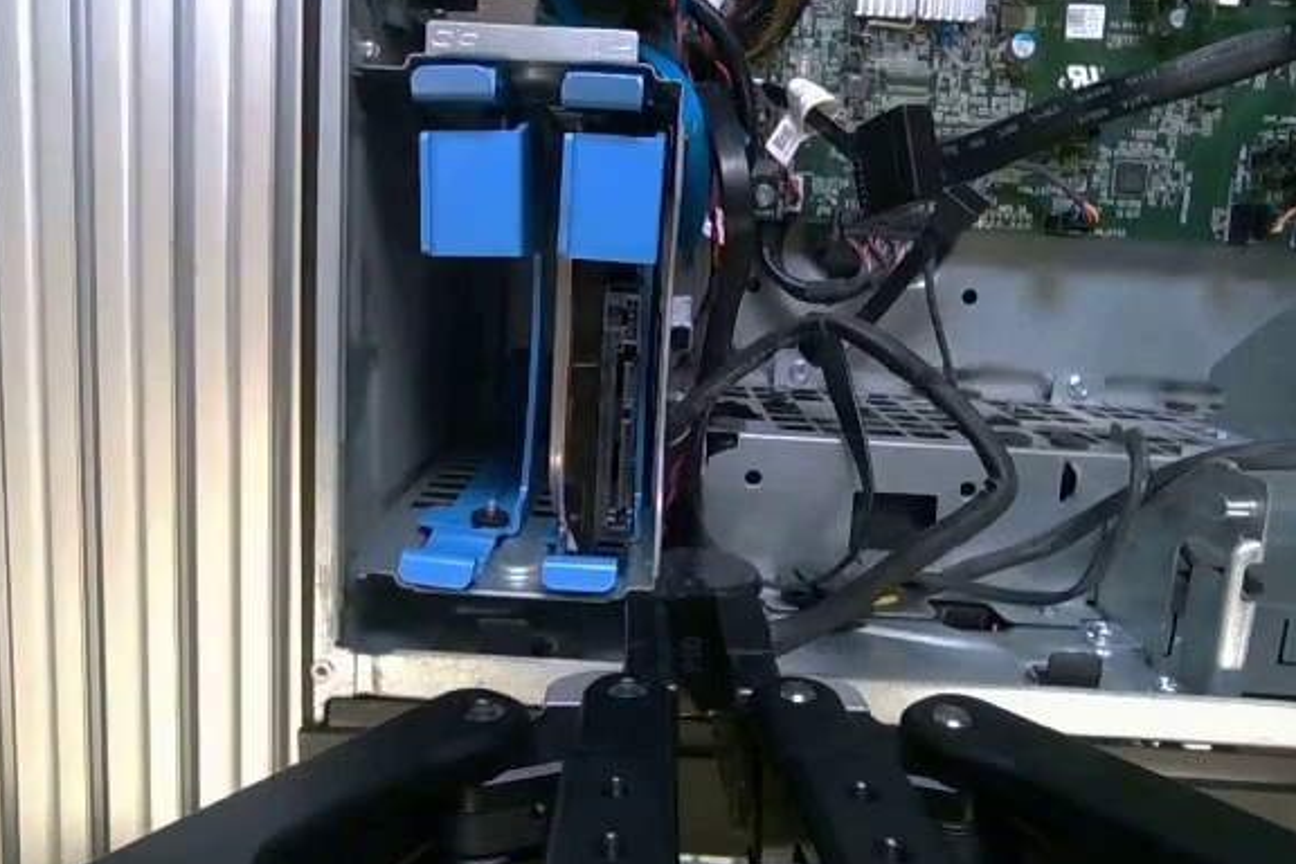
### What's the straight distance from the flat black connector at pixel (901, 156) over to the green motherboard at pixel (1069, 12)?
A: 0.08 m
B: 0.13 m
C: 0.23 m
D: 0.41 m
C

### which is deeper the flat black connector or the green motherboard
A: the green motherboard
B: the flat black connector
A

